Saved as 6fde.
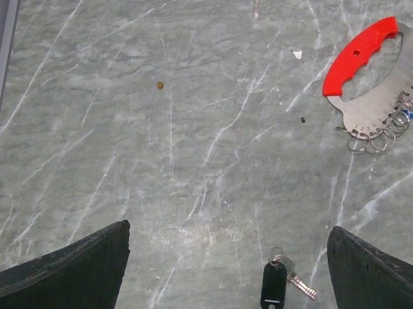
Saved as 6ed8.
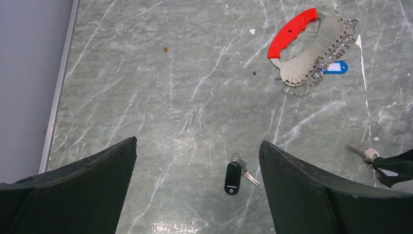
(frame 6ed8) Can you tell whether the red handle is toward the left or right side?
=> right
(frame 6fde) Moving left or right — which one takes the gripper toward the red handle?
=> right
